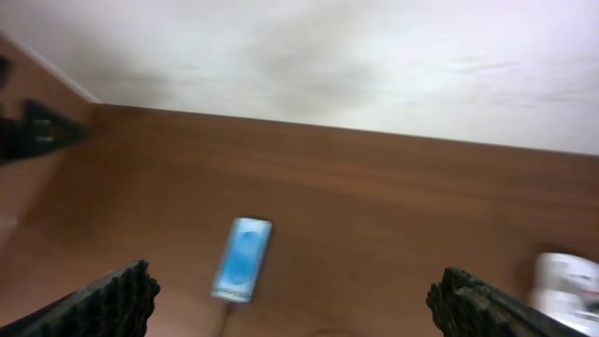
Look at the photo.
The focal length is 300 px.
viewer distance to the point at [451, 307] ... 87 mm
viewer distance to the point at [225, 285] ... 571 mm
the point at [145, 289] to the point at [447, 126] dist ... 590 mm
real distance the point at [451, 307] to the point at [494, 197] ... 532 mm
